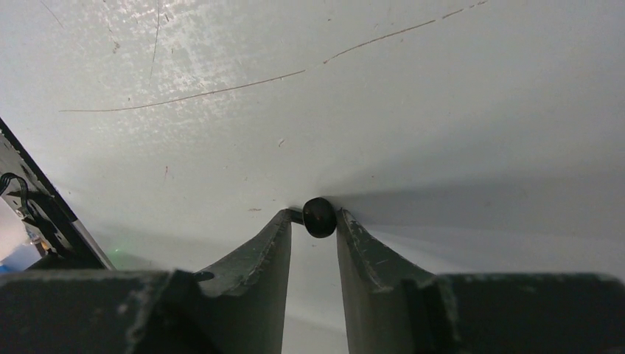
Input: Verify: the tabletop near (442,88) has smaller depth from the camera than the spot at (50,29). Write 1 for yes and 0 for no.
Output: 1
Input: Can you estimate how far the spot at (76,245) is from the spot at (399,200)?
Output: 0.357 m.
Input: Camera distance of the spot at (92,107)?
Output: 0.191 m.
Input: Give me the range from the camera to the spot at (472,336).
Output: 0.030 m.
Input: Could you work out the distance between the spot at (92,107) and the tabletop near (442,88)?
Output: 0.198 m.
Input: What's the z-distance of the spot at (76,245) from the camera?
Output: 0.332 m.
